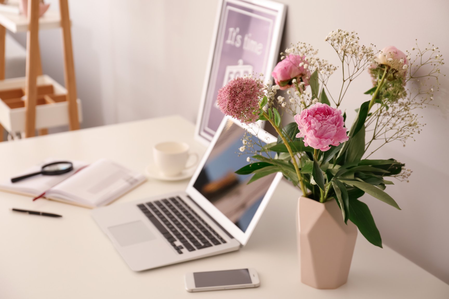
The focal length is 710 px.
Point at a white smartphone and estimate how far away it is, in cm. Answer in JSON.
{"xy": [221, 279], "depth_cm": 124.3}
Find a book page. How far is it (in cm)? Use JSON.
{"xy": [98, 184], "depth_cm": 153.2}
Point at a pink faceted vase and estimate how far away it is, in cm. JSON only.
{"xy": [324, 244], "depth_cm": 119.2}
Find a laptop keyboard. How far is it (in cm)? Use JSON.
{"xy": [180, 224], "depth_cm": 139.9}
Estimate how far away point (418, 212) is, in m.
1.314
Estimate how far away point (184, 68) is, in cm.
196.8
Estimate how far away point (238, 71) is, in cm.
168.1
